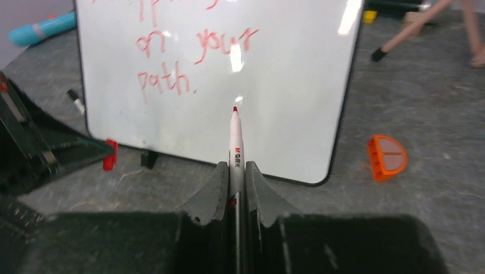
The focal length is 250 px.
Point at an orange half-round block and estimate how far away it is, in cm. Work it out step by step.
Position in the image: (388, 155)
Endpoints: (383, 135), (392, 177)
Span in pixels = sqrt((392 - 383)**2 + (177 - 135)**2) = 43 px
Physical span ~ 6.4 cm
Distance from the camera = focal length * physical span / span in pixels = 250 * 6.4 / 43 = 37.2 cm
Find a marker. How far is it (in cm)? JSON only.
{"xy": [73, 95], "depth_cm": 51.5}
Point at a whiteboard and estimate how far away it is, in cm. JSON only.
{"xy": [186, 58], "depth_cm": 34.6}
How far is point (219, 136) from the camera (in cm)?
36.4
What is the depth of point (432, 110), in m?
0.411
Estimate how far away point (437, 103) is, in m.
0.416
